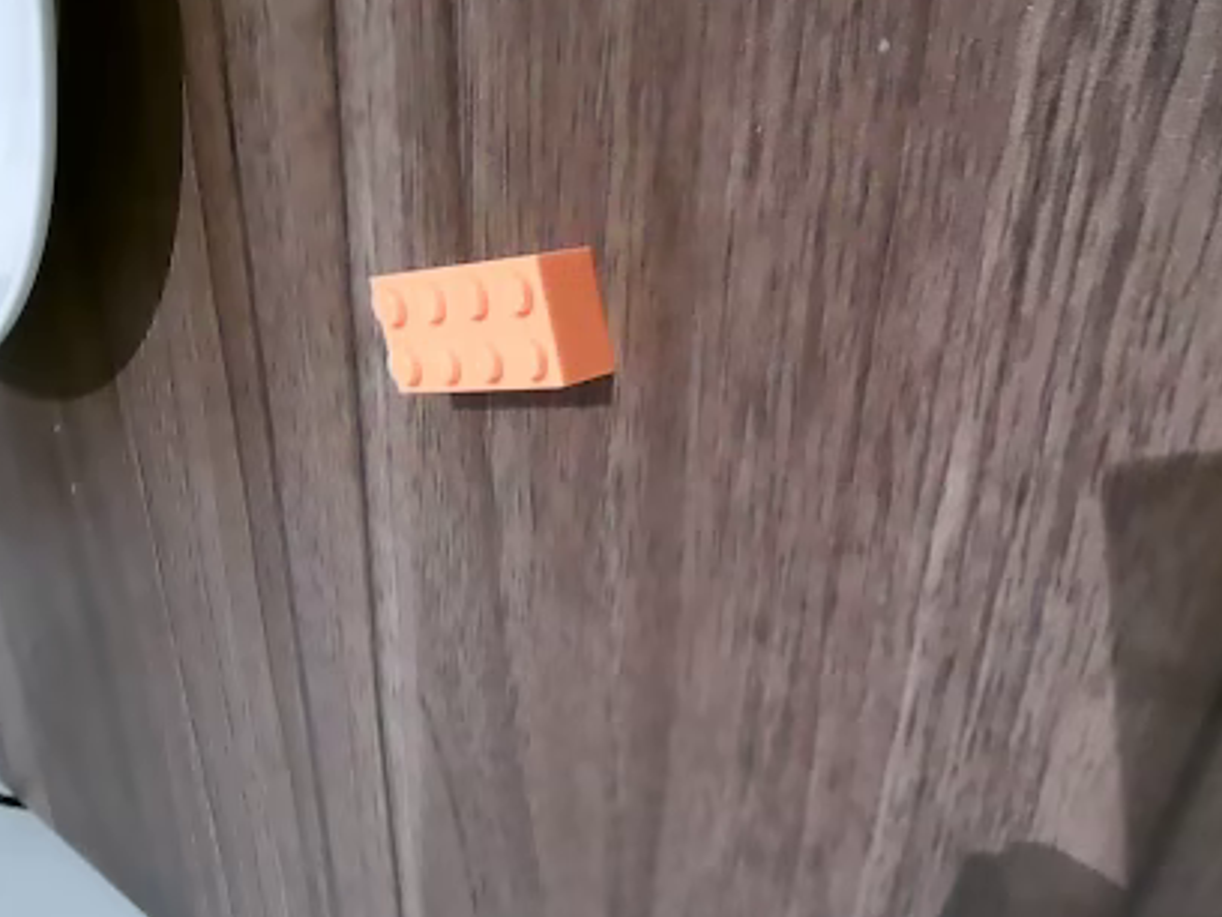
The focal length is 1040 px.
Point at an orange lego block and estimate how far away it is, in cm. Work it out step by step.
Pixel: (513, 322)
Edge pixels: (482, 261), (500, 388)
Size in the image = √((500 - 482)² + (388 - 261)²) = 128 px
Real size ≈ 1.7 cm
Depth = focal length · real size / size in the image = 1040 · 1.7 / 128 = 13.8 cm
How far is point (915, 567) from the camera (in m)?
0.13
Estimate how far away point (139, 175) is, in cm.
19.7
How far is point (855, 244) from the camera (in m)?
0.12
